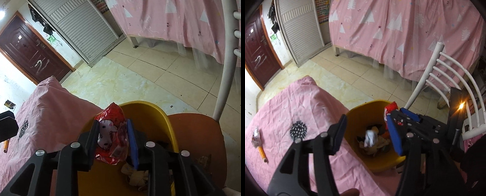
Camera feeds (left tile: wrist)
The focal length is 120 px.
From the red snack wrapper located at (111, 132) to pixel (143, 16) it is 1.3 metres.
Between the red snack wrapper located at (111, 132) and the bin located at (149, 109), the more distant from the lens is the bin.
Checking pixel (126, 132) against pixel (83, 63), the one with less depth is pixel (126, 132).
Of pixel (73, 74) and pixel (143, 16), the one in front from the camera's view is pixel (143, 16).
